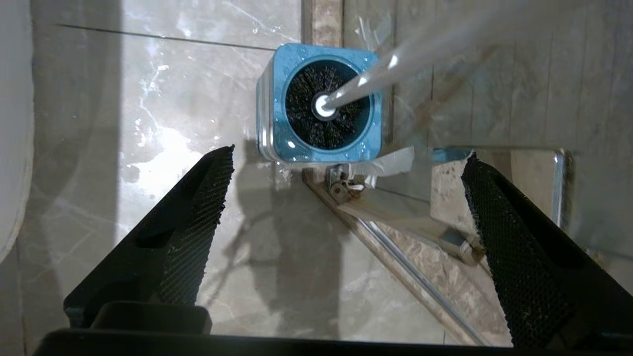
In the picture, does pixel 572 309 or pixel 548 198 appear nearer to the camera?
pixel 572 309

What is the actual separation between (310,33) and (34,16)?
1.022 ft

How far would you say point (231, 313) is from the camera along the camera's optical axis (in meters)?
0.449

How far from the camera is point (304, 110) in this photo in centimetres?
28.5

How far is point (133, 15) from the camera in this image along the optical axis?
381mm

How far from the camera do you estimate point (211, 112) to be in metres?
0.417

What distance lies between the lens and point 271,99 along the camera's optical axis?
0.276m

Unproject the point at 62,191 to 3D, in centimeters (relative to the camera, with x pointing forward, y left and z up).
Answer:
(37.5, 30.1, -1.5)

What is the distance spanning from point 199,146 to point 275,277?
21.4cm

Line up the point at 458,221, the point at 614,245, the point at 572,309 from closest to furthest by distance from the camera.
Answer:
the point at 572,309 < the point at 614,245 < the point at 458,221

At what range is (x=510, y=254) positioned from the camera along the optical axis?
9.1 cm

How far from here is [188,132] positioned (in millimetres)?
411

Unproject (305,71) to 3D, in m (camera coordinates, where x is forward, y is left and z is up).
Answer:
(0.282, 0.009, 0.095)

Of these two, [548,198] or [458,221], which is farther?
[458,221]

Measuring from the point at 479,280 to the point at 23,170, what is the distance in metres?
0.659

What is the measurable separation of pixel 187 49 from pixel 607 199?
429 mm

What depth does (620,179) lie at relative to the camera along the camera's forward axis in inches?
5.10

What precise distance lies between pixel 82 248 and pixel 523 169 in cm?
46.2

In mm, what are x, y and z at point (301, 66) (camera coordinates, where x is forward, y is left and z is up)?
(274, 11, 96)

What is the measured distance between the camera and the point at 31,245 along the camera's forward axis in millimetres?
371

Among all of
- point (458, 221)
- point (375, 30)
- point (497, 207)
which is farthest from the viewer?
point (375, 30)

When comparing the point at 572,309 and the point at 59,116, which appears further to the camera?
the point at 59,116

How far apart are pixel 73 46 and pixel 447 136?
418 mm
